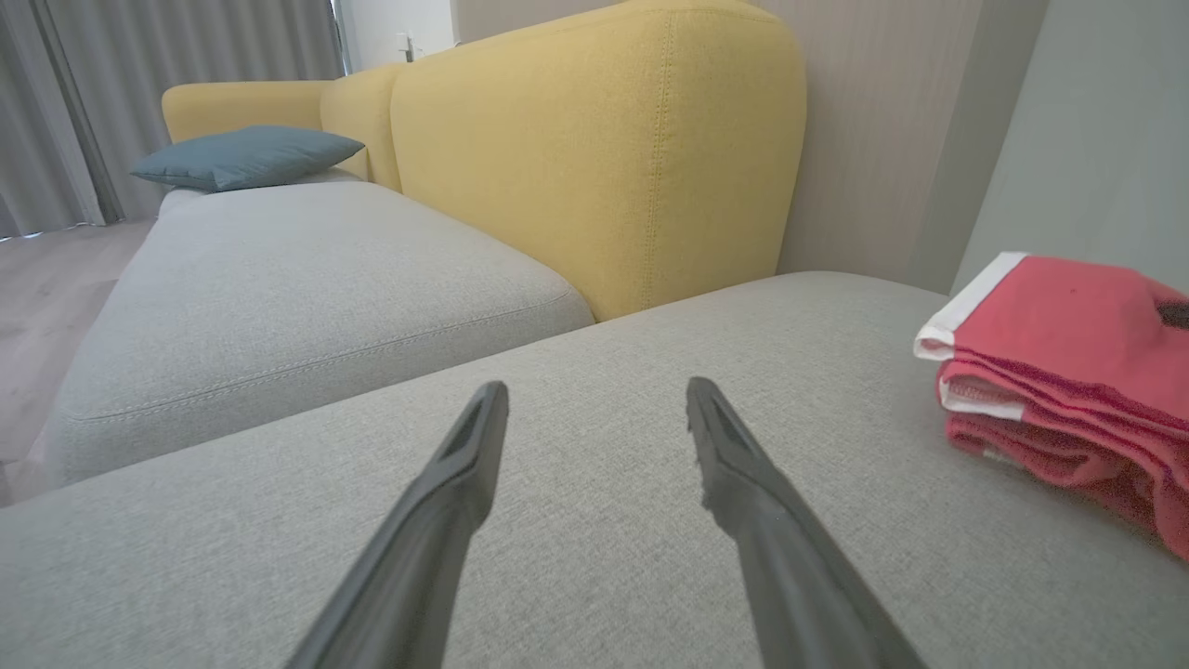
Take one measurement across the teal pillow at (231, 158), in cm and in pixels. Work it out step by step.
Actual size ≈ 67.4 cm
Opposite edges: (132, 170), (362, 144)
Size in pixels = √((362 − 132)² + (170 − 144)²) = 231 px
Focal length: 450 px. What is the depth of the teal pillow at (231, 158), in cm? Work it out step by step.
Depth = focal length × actual size ÷ size in pixels = 450 × 67.4 ÷ 231 = 131.3 cm
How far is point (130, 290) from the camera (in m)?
0.539
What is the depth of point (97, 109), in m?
2.313
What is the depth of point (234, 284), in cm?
51.0
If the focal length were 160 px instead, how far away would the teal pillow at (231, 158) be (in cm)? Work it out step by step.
Depth = focal length × actual size ÷ size in pixels = 160 × 67.4 ÷ 231 = 46.7 cm
